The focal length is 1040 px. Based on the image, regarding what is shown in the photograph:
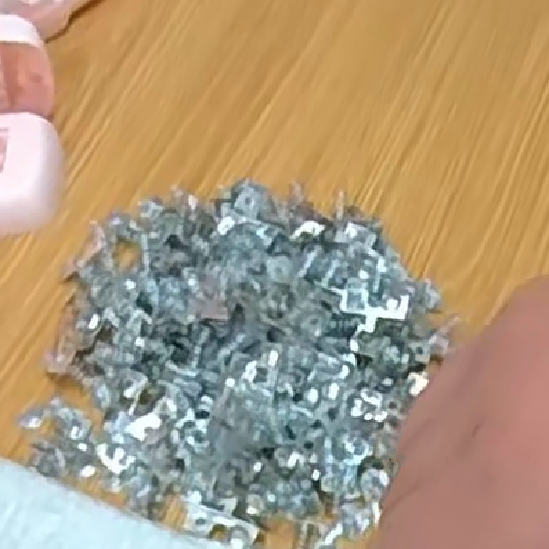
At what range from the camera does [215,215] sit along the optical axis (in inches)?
14.77

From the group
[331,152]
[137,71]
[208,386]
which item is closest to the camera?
[208,386]

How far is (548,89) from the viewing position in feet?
1.378

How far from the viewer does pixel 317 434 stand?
31.1 cm

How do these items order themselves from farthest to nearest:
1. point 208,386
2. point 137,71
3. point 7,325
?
point 137,71 → point 7,325 → point 208,386

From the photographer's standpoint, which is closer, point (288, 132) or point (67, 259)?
point (67, 259)

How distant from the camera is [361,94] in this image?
0.440 metres

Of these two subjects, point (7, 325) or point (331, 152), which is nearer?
point (7, 325)

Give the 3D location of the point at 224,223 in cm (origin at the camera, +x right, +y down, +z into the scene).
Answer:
(-1.7, -1.8, 37.0)

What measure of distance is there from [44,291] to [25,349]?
0.084 ft

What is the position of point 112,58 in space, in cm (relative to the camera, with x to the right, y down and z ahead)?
(-7.1, -9.5, 46.3)

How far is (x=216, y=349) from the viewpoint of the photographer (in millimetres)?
326

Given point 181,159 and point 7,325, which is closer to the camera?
point 7,325

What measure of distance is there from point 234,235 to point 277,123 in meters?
0.086

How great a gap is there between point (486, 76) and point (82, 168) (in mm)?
170

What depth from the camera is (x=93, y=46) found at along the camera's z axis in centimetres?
47.0

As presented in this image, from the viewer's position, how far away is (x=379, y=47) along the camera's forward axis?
0.453 m

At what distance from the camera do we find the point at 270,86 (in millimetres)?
448

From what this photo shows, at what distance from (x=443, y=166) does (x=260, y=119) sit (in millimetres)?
82

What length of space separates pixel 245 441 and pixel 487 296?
4.01 inches

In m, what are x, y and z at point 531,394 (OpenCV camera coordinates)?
(0.046, 0.021, 0.181)

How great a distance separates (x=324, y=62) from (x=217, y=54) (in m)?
0.049

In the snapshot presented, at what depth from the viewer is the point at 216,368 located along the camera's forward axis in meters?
0.323
